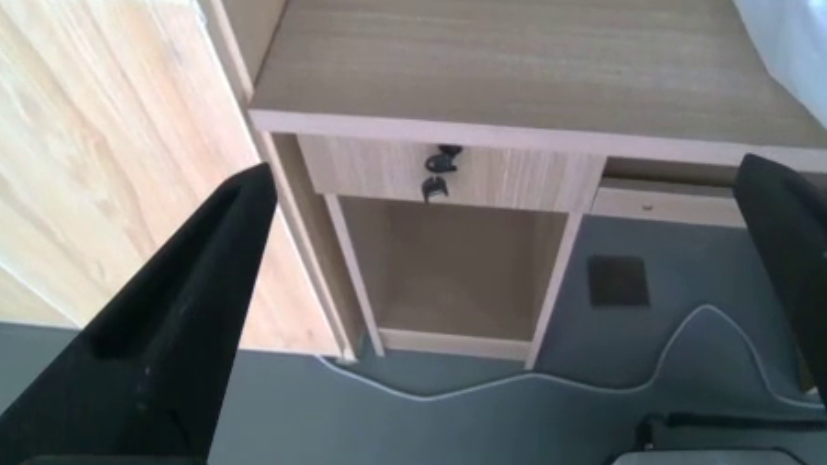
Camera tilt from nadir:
32°
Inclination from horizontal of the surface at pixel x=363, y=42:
0°
